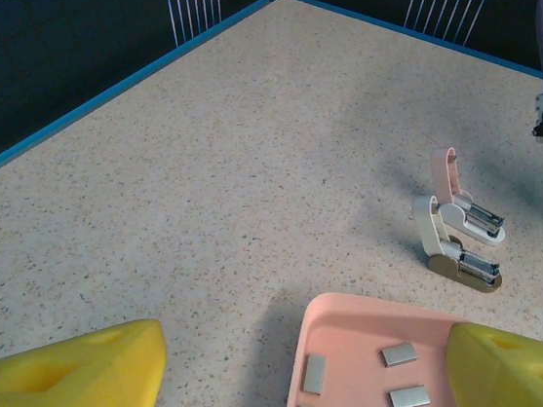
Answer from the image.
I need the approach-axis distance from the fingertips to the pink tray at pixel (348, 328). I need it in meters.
0.153 meters.
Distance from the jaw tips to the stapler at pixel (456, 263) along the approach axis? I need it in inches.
7.9 inches ahead.
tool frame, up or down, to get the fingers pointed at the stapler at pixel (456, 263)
Move the gripper down.
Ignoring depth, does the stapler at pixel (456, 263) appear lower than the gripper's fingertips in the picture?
No.
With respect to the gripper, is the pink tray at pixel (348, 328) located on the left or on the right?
Going by the photo, right.
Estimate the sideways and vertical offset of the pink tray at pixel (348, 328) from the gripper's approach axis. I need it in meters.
Go 0.034 meters right and 0.149 meters down.
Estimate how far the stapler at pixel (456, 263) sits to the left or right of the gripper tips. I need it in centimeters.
13.0 centimeters right, more or less.
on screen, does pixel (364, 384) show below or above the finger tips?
In the shot, pixel (364, 384) is below the finger tips.
